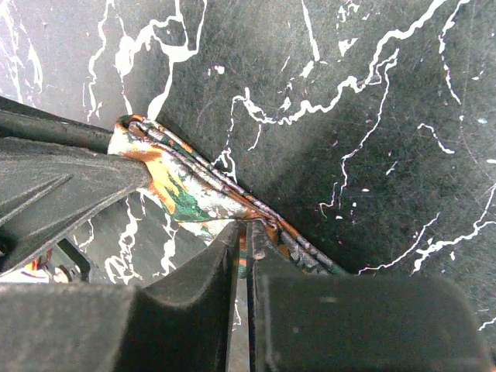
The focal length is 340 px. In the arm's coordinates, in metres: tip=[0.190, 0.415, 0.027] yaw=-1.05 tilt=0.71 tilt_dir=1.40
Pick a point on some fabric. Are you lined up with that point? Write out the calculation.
Fabric: at (202, 201)
Where the gripper would land if lowered vertically: (244, 226)
Error right in the image ≈ -0.021 m
Error up in the image ≈ 0.009 m
Image right, in the arm's axes = (cos(yaw), sin(yaw)) = (cos(-1.05), sin(-1.05)) = (0.498, -0.867)
Image up, in the arm's axes = (-sin(yaw), cos(yaw)) = (0.867, 0.498)
Move = error right × image right + error up × image up = -0.021 × (0.498, -0.867) + 0.009 × (0.867, 0.498) = (-0.003, 0.023) m
Target = tip + move = (0.190, 0.415) + (-0.003, 0.023) = (0.187, 0.438) m
Length of the move = √((-0.003)² + 0.023²) = 0.023 m
Lined up (within 0.02 m)? 0.023 ≥ 0.02, so no
